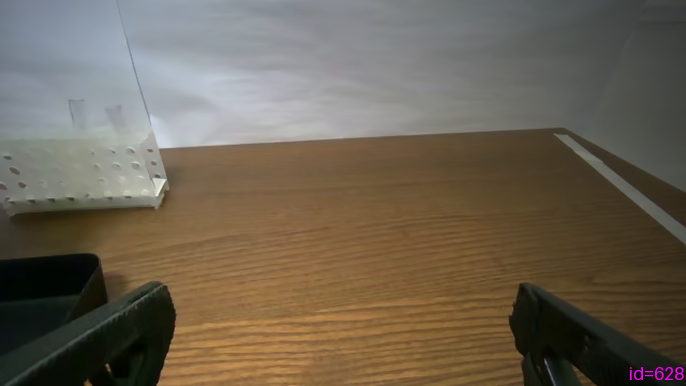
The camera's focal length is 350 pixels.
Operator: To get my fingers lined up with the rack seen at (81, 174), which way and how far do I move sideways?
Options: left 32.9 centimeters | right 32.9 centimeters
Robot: left 32.9 centimeters
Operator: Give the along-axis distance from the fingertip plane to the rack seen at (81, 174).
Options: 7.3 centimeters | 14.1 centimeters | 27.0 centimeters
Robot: 27.0 centimeters
